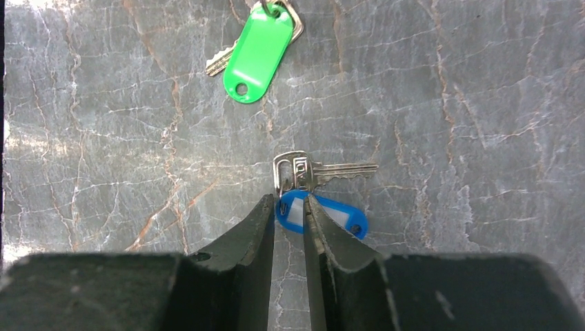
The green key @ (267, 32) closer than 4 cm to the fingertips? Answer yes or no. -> No.
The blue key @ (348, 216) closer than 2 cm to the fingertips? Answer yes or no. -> No.
